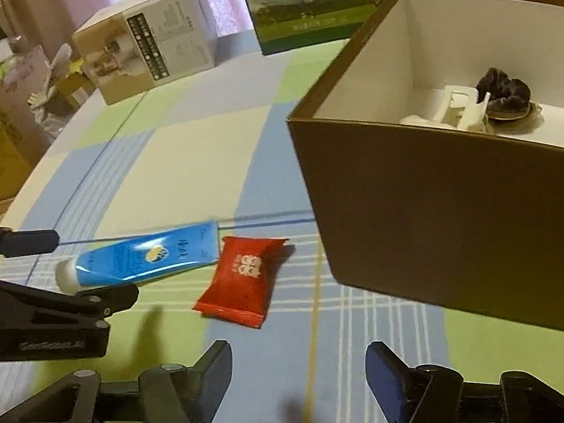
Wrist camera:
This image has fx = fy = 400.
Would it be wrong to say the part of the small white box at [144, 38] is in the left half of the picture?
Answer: no
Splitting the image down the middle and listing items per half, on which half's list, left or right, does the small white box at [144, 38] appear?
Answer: left
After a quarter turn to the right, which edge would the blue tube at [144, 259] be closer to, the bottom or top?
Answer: top
